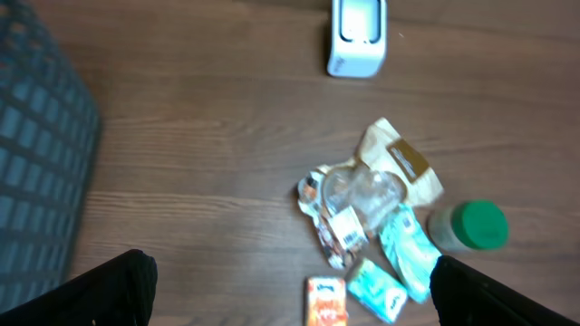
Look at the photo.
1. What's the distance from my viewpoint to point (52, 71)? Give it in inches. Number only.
11.7
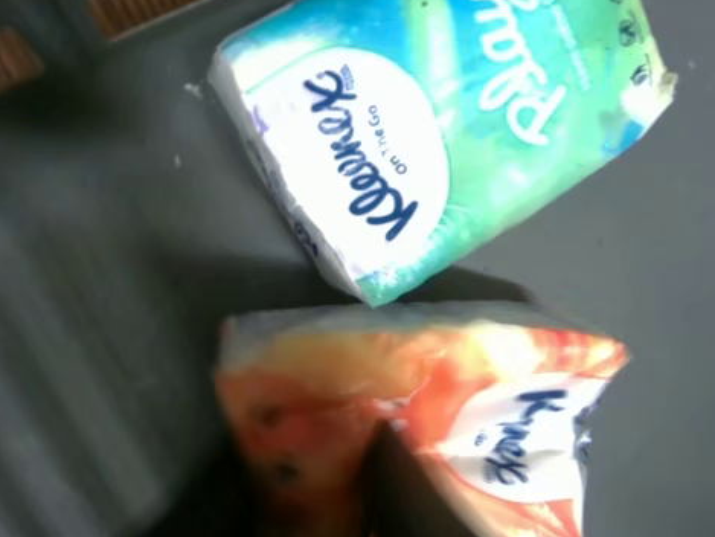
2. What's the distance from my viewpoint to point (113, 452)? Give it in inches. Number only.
3.9
